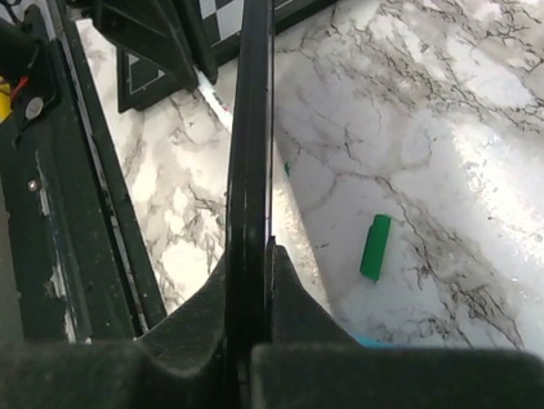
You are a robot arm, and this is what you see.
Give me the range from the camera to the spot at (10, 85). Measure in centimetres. 62.4 centimeters
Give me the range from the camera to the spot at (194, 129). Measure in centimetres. 44.9 centimeters
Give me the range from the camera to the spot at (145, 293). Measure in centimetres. 42.9 centimeters
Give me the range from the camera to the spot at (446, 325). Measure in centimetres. 29.3 centimeters
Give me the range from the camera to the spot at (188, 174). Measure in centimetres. 43.6 centimeters
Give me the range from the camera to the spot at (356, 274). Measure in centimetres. 33.0 centimeters
